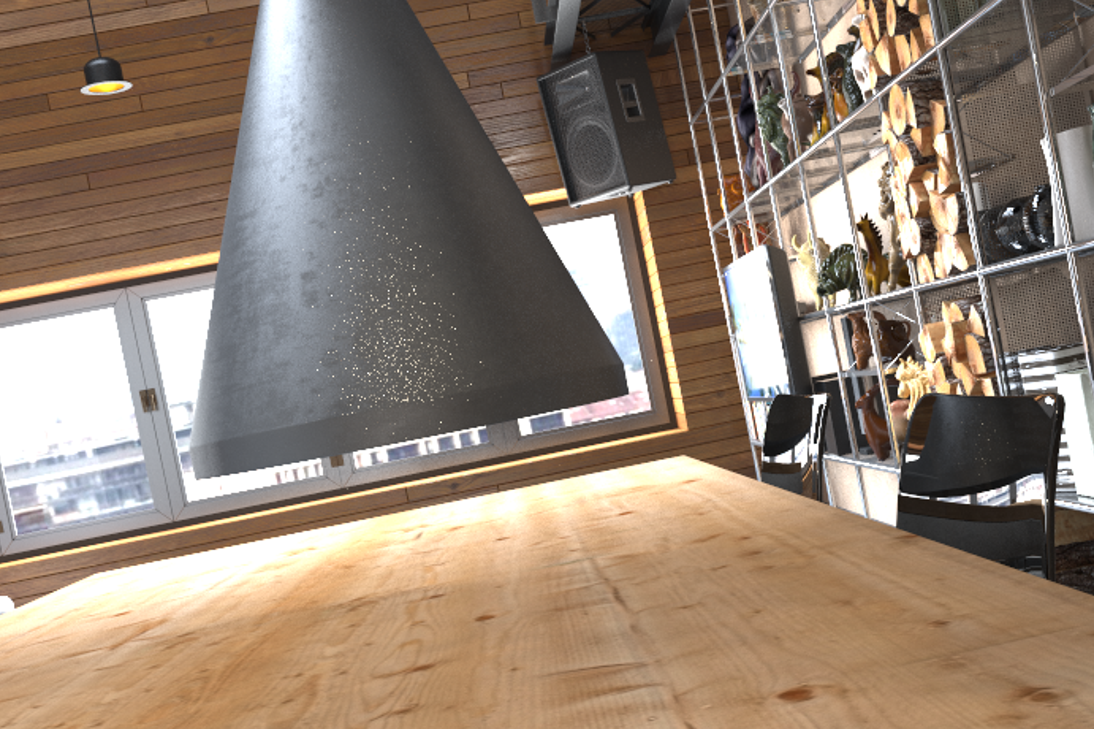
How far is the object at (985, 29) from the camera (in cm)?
359.3
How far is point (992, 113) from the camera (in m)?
3.57
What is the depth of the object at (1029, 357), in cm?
362.7
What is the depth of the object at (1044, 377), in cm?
344.3
